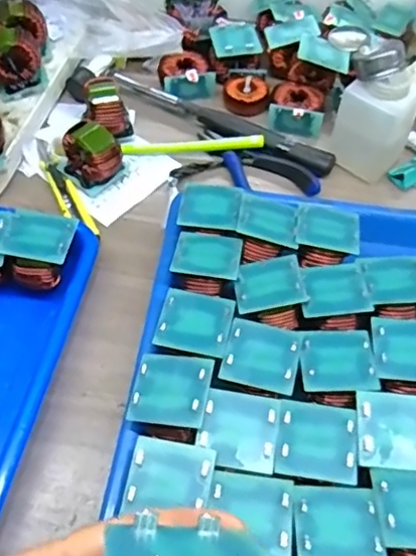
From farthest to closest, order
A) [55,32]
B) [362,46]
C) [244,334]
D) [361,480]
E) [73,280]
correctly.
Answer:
[55,32] → [362,46] → [73,280] → [244,334] → [361,480]

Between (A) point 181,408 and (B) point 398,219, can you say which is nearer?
(A) point 181,408

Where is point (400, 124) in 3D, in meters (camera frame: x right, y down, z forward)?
(0.160, -0.128, 0.487)

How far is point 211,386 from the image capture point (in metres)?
0.367

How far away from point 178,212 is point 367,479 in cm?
22.9

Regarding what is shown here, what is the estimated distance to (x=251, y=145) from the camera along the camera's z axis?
53.2 cm

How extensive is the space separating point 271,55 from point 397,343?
347 mm

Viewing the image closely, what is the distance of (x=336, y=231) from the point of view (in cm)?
43.6

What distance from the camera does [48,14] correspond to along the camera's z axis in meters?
0.610

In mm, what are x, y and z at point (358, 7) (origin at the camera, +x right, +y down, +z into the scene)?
(157, -284, 610)

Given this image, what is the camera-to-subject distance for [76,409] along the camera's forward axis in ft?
1.335

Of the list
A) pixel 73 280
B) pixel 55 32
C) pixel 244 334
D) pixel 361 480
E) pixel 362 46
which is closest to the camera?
pixel 361 480

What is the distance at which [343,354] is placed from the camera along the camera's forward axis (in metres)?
0.382

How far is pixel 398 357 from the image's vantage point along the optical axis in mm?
381

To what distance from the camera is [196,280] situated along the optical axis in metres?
0.426

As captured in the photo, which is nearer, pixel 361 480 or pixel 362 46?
pixel 361 480

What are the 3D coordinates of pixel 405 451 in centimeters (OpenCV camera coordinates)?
(11.6, 10.2, 34.9)

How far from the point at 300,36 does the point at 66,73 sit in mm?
233

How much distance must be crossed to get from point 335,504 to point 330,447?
0.031 m

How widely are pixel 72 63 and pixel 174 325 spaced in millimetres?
336

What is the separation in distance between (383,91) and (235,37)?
179mm

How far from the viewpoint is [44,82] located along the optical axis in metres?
0.550

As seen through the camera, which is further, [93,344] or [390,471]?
[93,344]
